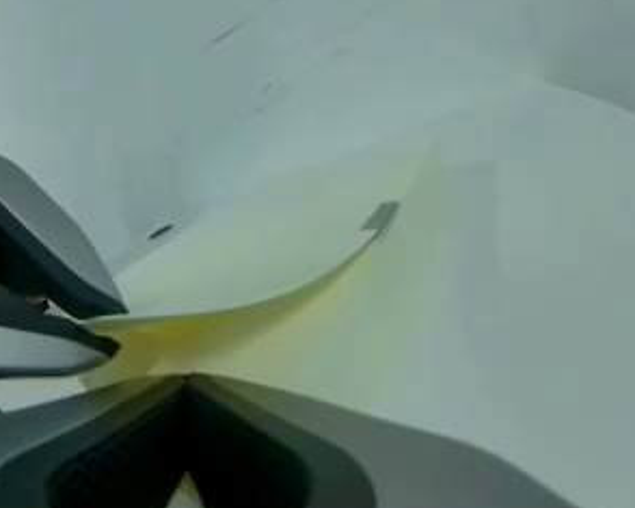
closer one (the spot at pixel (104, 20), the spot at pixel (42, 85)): the spot at pixel (104, 20)
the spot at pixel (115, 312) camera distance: 10.3 cm
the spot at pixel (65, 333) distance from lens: 8.5 cm
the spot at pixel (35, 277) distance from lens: 9.6 cm
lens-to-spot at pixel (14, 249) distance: 9.0 cm
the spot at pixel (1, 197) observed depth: 8.2 cm
